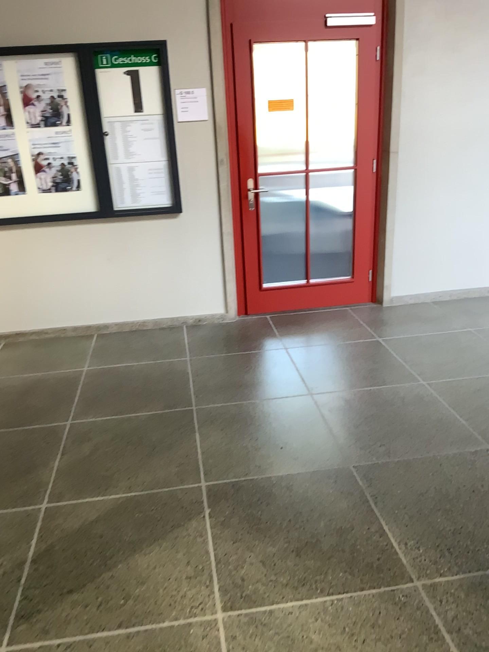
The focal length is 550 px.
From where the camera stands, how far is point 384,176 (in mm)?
4199

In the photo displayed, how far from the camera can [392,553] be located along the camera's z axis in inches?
78.5

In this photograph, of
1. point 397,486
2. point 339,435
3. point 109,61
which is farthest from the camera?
point 109,61

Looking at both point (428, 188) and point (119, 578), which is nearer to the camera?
point (119, 578)

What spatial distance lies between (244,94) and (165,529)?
2984mm

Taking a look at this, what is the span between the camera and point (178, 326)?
4.23m

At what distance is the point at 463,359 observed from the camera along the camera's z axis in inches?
137

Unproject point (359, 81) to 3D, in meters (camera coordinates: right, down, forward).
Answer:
(0.83, -1.76, 3.97)

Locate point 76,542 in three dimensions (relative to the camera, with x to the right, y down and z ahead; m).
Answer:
(-0.65, 0.85, 2.11)

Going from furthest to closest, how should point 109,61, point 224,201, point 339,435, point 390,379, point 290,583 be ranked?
point 224,201 → point 109,61 → point 390,379 → point 339,435 → point 290,583

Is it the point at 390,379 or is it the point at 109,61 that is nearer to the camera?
the point at 390,379

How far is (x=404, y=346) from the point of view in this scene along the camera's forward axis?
3.72 m

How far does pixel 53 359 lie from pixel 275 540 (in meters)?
2.30

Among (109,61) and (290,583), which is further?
(109,61)

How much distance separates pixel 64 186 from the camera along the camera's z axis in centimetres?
384

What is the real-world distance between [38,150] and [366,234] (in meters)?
2.52

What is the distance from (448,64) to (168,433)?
3.29 m

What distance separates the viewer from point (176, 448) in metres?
2.69

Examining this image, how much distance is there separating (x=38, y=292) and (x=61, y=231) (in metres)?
0.51

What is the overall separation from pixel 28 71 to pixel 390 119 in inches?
100

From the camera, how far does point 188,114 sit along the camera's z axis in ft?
12.5

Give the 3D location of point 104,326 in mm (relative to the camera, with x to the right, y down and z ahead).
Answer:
(-1095, 15, 4234)

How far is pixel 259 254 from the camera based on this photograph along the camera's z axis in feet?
14.1
